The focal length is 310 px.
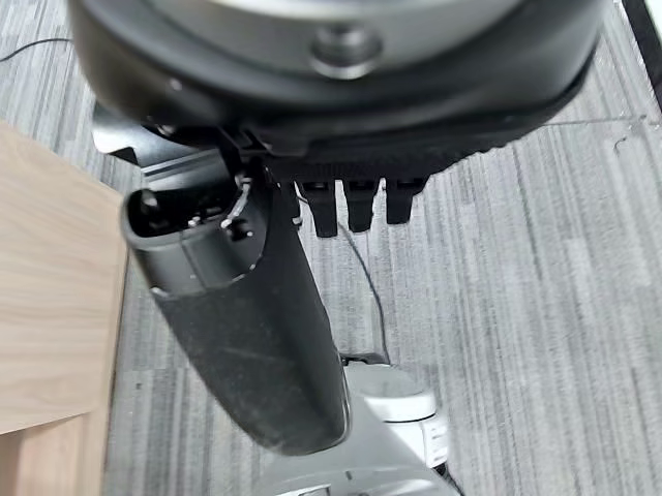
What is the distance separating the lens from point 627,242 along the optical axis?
59.2 centimetres

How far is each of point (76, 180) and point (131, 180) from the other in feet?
0.546

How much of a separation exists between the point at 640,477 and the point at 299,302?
0.767 metres

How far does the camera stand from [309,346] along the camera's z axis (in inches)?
2.85

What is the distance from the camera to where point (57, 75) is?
778 millimetres

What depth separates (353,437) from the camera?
0.205 m

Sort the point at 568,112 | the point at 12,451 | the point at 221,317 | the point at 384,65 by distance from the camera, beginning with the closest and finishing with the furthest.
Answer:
the point at 384,65 < the point at 221,317 < the point at 12,451 < the point at 568,112

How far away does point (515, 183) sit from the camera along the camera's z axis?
63.6cm

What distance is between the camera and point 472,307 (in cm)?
58.7

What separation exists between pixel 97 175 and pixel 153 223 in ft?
2.718

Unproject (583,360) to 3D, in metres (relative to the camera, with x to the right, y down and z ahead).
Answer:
(0.446, 0.178, 0.552)

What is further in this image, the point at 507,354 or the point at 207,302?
the point at 507,354

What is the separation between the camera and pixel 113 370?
0.594 m

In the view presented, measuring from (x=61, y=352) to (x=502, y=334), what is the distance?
28.99 inches

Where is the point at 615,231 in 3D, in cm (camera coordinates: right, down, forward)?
(54.6, -5.2, 59.8)

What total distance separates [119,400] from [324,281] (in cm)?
43.7

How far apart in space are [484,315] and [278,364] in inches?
23.59

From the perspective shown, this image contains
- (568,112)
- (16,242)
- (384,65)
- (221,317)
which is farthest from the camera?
(568,112)

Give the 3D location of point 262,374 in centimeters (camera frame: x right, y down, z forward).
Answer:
(-1.5, 2.5, 6.8)

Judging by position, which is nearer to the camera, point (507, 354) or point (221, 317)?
point (221, 317)

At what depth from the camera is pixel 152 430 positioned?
0.567m

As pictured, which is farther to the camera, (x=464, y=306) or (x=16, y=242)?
(x=464, y=306)

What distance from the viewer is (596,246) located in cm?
59.5
